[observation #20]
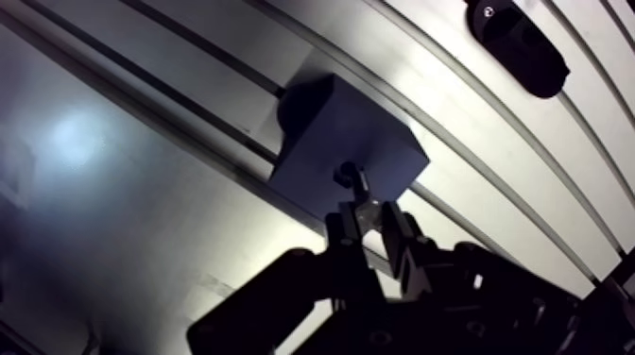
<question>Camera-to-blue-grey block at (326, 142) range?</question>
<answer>21.5 cm</answer>
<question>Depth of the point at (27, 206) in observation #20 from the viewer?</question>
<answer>33.6 cm</answer>
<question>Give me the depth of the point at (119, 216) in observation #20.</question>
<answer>32.7 cm</answer>
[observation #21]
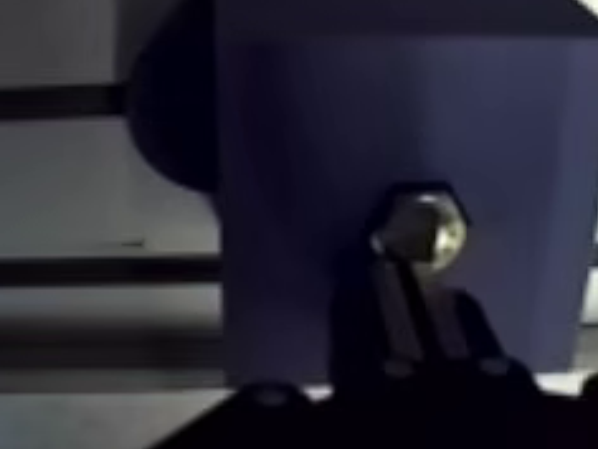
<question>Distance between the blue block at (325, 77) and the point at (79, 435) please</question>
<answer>15.3 cm</answer>
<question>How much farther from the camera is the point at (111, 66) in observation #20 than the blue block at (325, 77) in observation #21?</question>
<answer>10.5 cm</answer>
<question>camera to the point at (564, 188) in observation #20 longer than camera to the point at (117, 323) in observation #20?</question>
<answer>no</answer>
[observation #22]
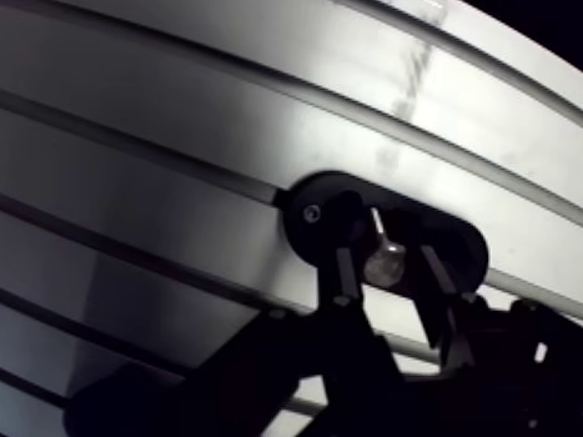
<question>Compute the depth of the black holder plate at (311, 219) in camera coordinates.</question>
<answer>21.3 cm</answer>
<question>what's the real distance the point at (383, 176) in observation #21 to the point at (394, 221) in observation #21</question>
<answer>0.9 cm</answer>
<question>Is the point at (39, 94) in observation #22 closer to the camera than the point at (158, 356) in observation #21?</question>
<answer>yes</answer>
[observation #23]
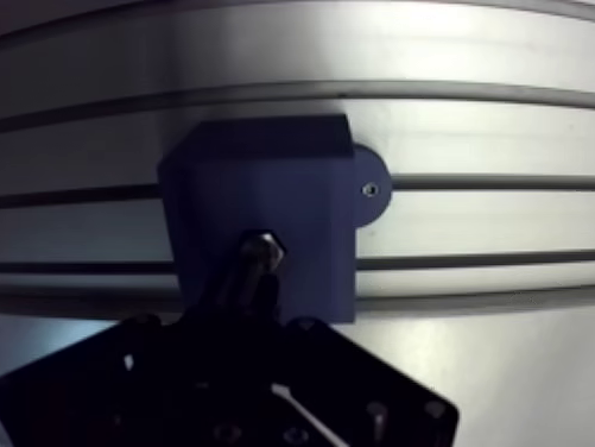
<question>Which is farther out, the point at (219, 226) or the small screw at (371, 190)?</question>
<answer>the small screw at (371, 190)</answer>
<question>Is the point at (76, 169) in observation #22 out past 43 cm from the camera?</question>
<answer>no</answer>
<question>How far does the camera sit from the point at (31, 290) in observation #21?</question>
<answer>26.5 cm</answer>
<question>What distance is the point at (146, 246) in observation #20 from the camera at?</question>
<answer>34.0 cm</answer>
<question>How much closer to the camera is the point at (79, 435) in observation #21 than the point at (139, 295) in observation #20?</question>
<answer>9.9 cm</answer>
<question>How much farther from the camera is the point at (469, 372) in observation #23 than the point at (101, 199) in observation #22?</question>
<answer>6.5 cm</answer>
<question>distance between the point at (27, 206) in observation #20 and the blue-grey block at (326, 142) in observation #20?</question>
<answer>36.3 cm</answer>
